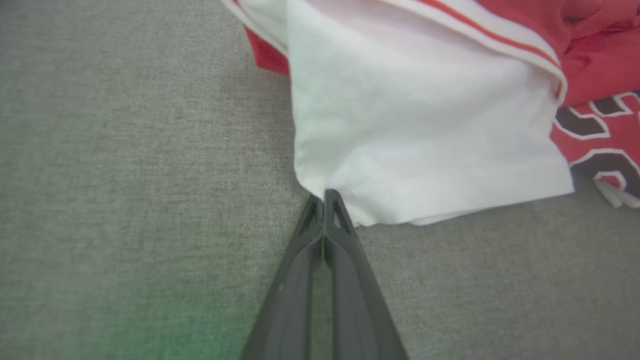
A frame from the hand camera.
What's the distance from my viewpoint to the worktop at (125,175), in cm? 9.1
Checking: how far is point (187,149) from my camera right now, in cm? 10.0
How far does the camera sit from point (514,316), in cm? 10.5
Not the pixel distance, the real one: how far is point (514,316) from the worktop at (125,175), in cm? 17.4
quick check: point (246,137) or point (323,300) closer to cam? point (323,300)
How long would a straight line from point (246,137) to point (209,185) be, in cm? 2.7
